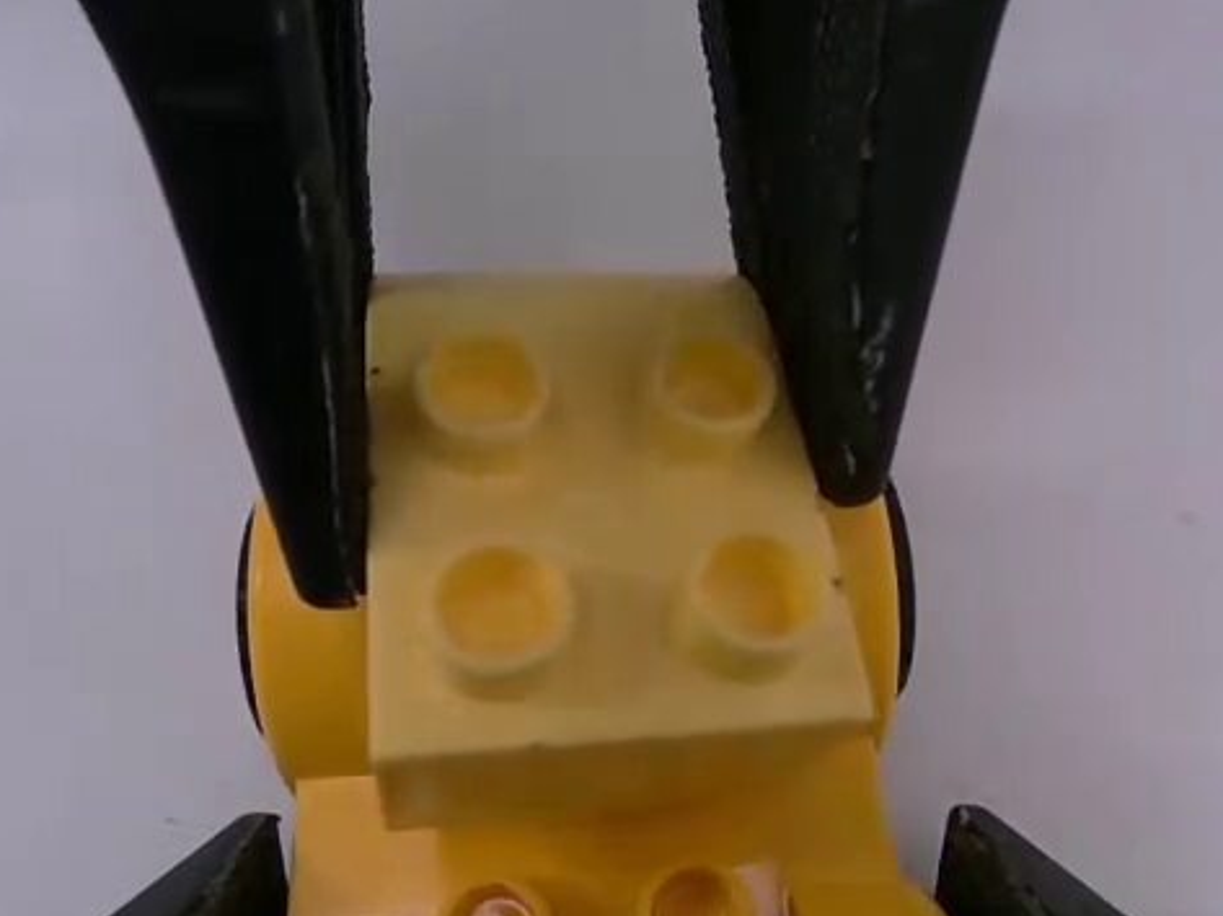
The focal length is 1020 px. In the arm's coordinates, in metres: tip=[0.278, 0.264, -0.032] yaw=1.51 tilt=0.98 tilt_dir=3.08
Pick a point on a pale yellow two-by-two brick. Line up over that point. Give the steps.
Pale yellow two-by-two brick: at (601, 490)
Where the gripper would land: (618, 870)
Offset right in the picture ≈ -0.001 m
Offset up in the picture ≈ 0.020 m
Picture right, in the arm's axes = (cos(yaw), sin(yaw)) = (cos(1.51), sin(1.51)) = (0.061, 0.998)
Picture up, in the arm's axes = (-sin(yaw), cos(yaw)) = (-0.998, 0.061)
Move = offset right × picture right + offset up × picture up = -0.001 × (0.061, 0.998) + 0.020 × (-0.998, 0.061) = (-0.020, 0.000) m
Target = tip + move = (0.278, 0.264) + (-0.020, 0.000) = (0.258, 0.264) m
Length of the move = √((-0.020)² + 0.000²) = 0.02000 m
Lined up before the move (within 0.02 m)? 0.02000 ≥ 0.02, so no
